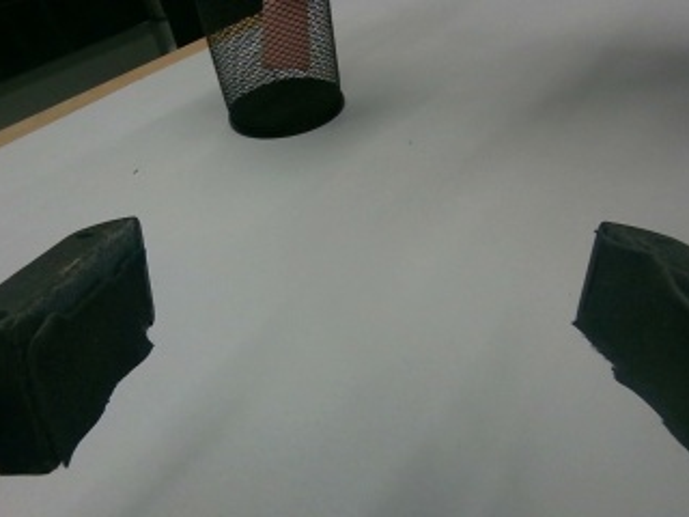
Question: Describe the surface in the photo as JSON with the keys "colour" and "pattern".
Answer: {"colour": "white or light grey", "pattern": "plain"}

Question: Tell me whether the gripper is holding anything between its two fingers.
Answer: No, nothing

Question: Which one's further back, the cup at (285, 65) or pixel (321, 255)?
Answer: cup at (285, 65)

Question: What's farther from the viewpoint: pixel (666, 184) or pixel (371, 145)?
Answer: pixel (371, 145)

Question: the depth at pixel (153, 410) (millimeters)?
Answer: 165

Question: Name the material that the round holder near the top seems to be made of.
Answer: Black metal mesh

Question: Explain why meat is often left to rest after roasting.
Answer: Resting helps the meat keep its juices when it is sliced.

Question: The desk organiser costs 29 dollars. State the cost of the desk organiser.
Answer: 29 dollars

